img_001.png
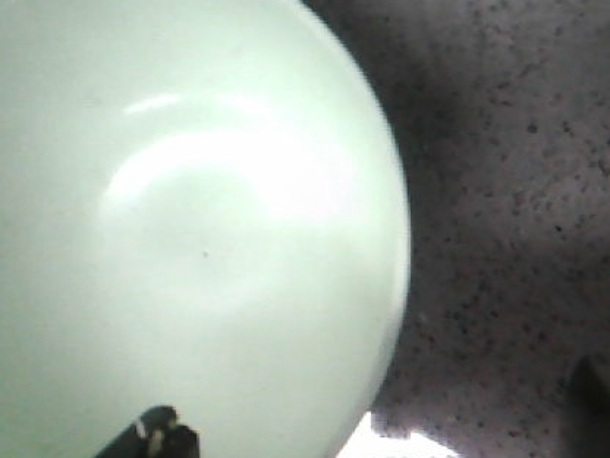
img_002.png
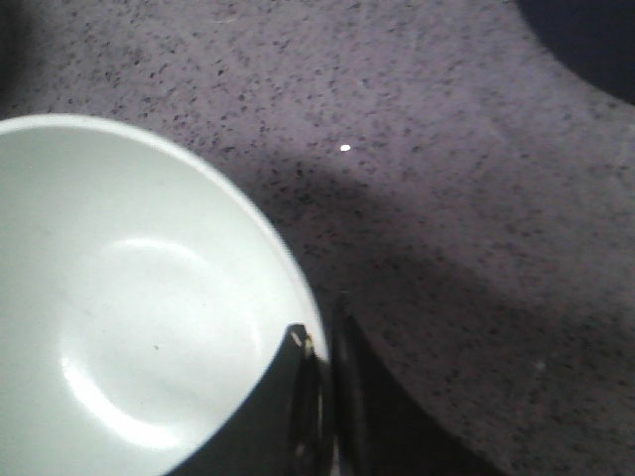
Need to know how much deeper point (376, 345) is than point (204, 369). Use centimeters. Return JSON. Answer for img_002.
{"result_cm": 3.4}

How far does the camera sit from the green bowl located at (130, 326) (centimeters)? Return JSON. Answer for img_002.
{"result_cm": 16.3}

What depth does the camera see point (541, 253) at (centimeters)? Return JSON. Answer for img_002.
{"result_cm": 19.1}

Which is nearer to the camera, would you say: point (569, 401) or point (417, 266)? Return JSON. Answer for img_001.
{"result": "point (569, 401)"}

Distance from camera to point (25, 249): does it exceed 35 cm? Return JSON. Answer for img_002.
{"result": false}

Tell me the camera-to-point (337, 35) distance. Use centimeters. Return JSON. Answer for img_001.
{"result_cm": 20.8}

